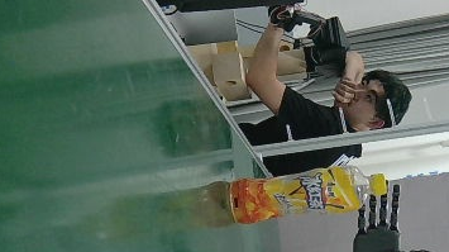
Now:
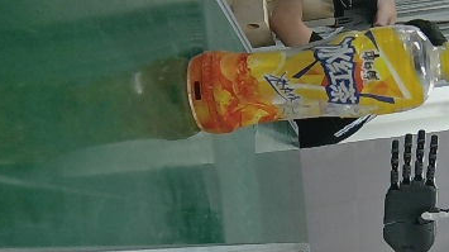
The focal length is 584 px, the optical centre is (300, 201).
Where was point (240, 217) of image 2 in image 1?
out of view
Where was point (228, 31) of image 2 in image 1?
[214, 110]
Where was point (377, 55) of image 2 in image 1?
moved
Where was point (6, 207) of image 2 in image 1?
out of view
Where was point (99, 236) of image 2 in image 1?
out of view
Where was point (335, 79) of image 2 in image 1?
moved
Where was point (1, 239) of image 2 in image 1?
out of view
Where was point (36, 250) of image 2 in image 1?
out of view
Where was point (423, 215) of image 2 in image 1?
out of view
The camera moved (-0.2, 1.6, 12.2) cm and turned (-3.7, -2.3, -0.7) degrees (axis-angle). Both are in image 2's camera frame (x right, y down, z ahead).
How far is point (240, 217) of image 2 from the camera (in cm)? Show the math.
Match in image 1: out of view, so can't triangulate
Depth by eye ≈ 60.5 cm
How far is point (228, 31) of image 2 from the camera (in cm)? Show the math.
Match in image 1: (214, 110)
Lens distortion: small
Corrected for the turn = (214, 110) rotated by (3.7, 2.3, 0.7) degrees = (238, 71)
Disparity in y = 71 - 31 = 40 px
Pixels from centre = 71 - 201 = -130 px
Depth = (focal length · move down - pixels from centre · move ahead) / disparity = (584 · 1.6 - (-130) · 12.2) / 40 = (934.4 - (-1586)) / 40 = 2520.4 / 40 = 63.0 cm
